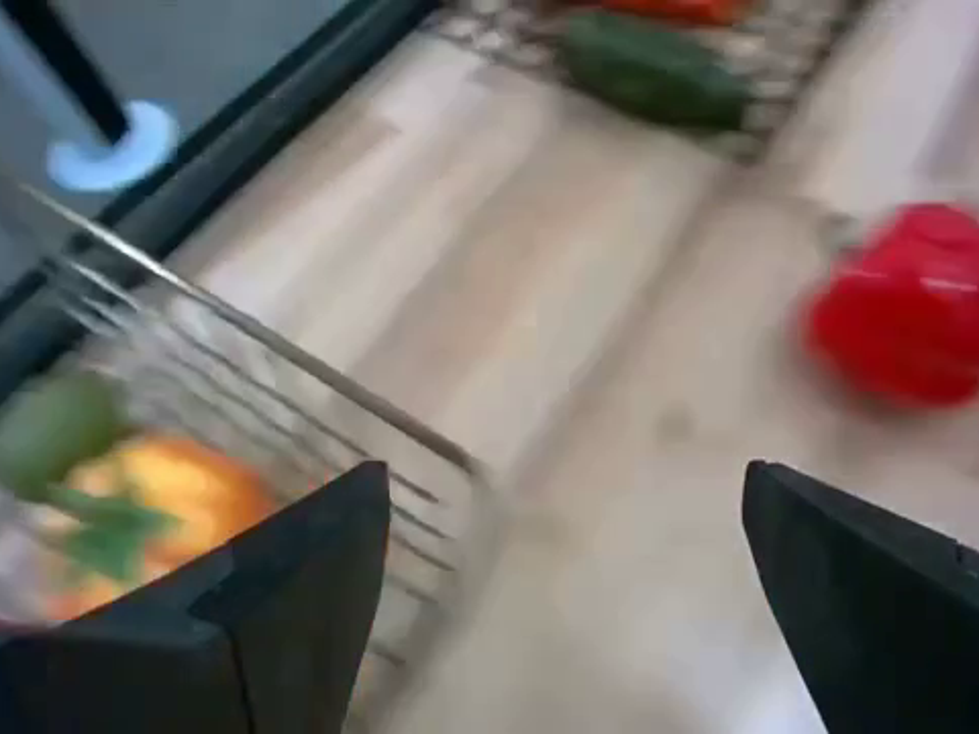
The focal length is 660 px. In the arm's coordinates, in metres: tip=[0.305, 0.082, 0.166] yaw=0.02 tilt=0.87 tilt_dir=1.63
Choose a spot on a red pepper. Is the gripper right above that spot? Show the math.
Red pepper: pixel (926, 312)
Going straight down, the gripper lands at: (562, 638)
Gap right in the image ~ 0.140 m
Gap up in the image ~ 0.103 m
Image right, in the arm's axes = (cos(yaw), sin(yaw)) = (cos(0.02), sin(0.02)) = (1.000, 0.020)
Image up, in the arm's axes = (-sin(yaw), cos(yaw)) = (-0.020, 1.000)
Move = gap right * image right + gap up * image up = 0.140 * (1.000, 0.020) + 0.103 * (-0.020, 1.000) = (0.138, 0.106) m
New position = tip + move = (0.305, 0.082) + (0.138, 0.106) = (0.443, 0.188) m
Length of the move = sqrt(0.138**2 + 0.106**2) = 0.174 m
Lined up (within 0.02 m)? 0.174 >= 0.02, so no
